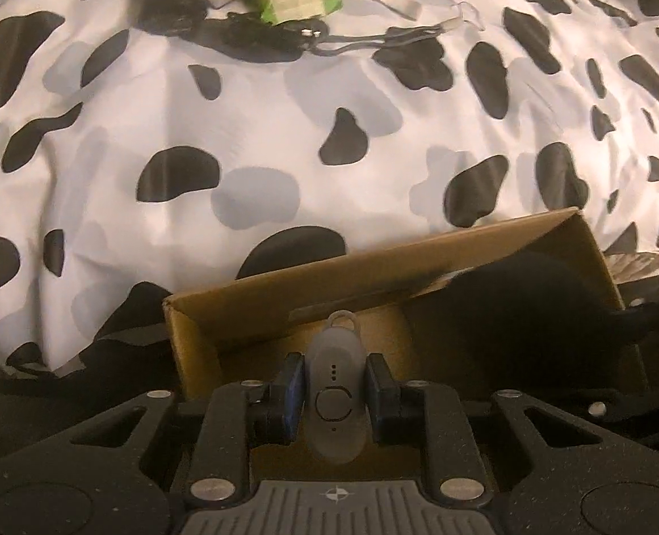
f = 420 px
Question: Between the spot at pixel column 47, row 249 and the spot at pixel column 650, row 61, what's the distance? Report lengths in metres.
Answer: Approximately 0.649 metres.

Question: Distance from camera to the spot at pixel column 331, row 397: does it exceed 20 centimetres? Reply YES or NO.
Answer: NO.

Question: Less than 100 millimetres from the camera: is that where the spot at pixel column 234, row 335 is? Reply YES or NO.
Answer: NO.

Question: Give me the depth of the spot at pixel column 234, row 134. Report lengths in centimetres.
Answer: Approximately 22.7 centimetres.

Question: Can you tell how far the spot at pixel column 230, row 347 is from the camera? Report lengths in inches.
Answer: Approximately 10.4 inches.

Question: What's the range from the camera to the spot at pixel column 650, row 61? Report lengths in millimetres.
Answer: Approximately 378 millimetres.

